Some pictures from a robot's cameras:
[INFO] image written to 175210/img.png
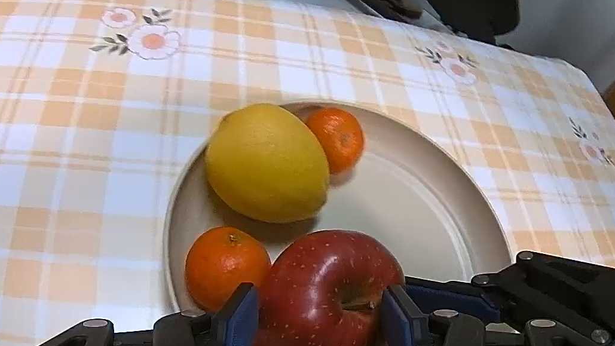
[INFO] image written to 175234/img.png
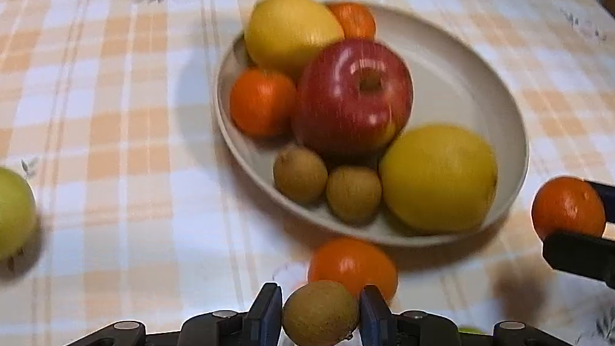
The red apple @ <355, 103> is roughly 5.9 cm across.
